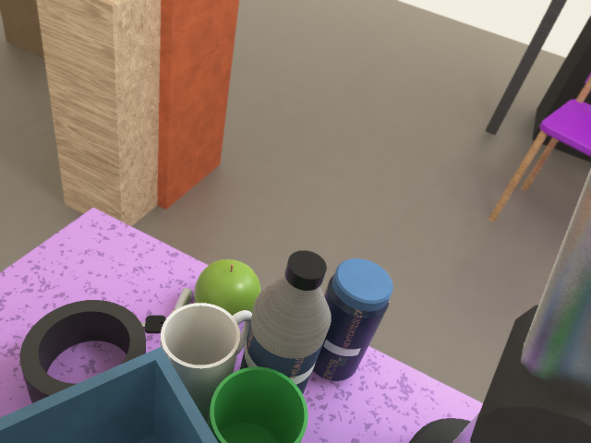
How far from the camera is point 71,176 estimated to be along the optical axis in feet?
5.043

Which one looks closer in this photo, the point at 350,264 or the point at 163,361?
the point at 163,361

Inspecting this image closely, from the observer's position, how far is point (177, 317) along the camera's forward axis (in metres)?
0.428

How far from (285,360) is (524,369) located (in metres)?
0.176

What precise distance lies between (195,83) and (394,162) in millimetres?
1072

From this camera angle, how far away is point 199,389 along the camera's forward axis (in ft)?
1.339

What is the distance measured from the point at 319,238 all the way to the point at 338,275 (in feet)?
4.310

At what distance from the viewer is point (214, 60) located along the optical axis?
1583 millimetres

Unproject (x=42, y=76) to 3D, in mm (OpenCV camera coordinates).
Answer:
(-1150, -660, 2224)

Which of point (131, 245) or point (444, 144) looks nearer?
point (131, 245)

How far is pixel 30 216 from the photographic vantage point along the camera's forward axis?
61.79 inches

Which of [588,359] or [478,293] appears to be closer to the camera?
[588,359]

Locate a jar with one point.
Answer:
(352, 316)

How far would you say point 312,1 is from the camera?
12.662ft

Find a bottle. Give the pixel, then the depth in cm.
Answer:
(290, 320), 37.9 cm

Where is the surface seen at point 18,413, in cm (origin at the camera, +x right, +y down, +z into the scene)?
(-17.9, 12.4, 31.6)

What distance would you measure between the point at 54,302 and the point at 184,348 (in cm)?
16.4

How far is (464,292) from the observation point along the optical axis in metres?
1.701

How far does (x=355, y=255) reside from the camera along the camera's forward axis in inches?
68.25
